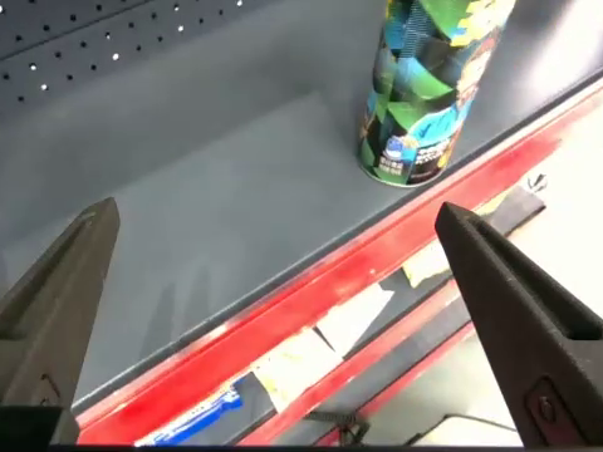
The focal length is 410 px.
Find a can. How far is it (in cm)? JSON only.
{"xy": [441, 33], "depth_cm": 21.0}
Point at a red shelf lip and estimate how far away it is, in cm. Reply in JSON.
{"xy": [140, 408], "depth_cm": 24.0}
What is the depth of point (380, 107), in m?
0.27
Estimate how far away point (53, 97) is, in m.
0.40
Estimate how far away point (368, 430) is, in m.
1.00
